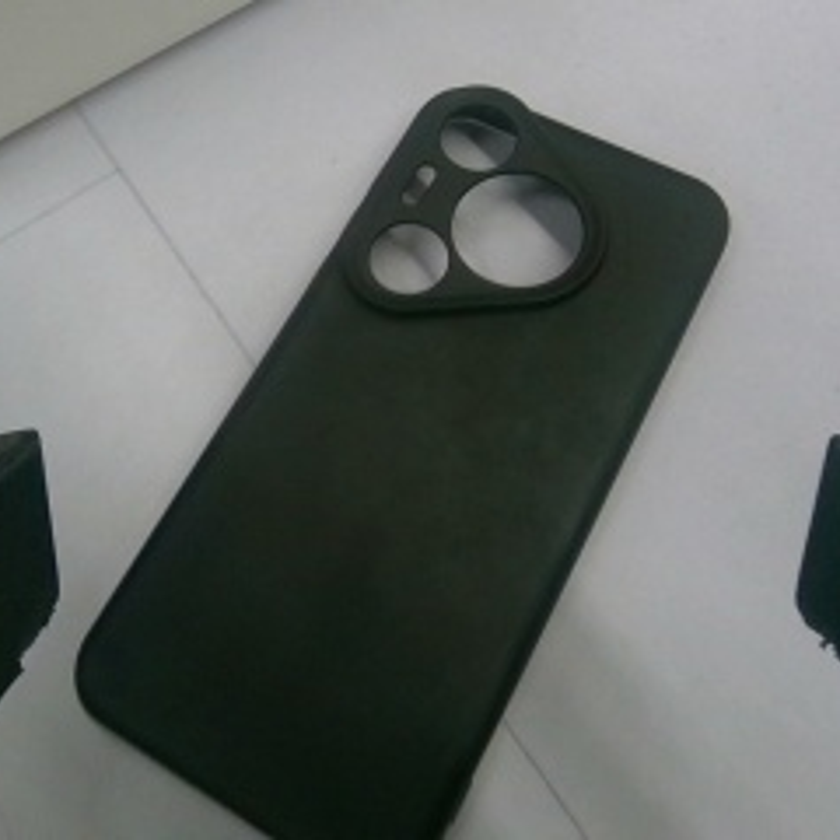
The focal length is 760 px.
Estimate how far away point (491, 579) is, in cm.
14.8
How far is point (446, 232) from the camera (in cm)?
17.0
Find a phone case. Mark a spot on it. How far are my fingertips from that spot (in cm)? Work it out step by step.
Where the fingertips would meet: at (412, 463), depth: about 11.2 cm
Phone case: at (313, 635), depth: about 14.7 cm
Forward = object depth - fingertip depth = 14.7 - 11.2 = 3.5 cm
Right of the fingertips: about -1.6 cm
Down from the fingertips: about 3.5 cm
Total distance = sqrt(forward^2 + right^2 + down^2) = sqrt(3.5^2 + (-1.6)^2 + 3.5^2) = 5.2 cm
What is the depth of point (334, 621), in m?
0.147
